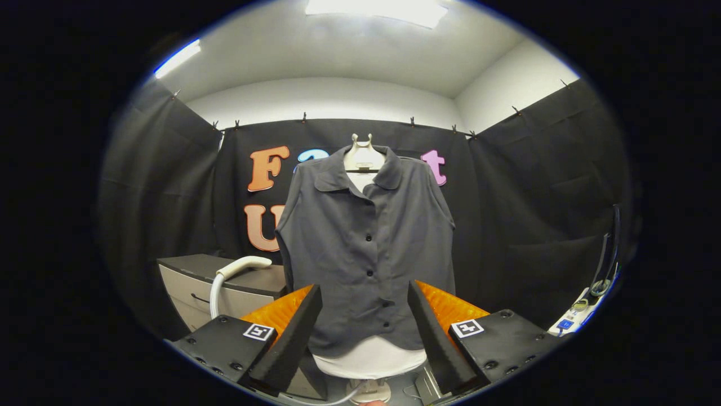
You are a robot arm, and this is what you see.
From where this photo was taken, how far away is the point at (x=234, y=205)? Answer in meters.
1.024 m.

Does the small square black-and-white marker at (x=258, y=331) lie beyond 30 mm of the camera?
yes

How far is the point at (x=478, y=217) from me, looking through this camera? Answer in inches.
Close to 44.8 in.

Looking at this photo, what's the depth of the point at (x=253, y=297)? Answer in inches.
About 14.3 in from the camera.

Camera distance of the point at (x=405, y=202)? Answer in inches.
That's 18.9 in.

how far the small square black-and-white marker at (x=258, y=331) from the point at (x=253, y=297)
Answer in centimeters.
I get 43.3 cm.

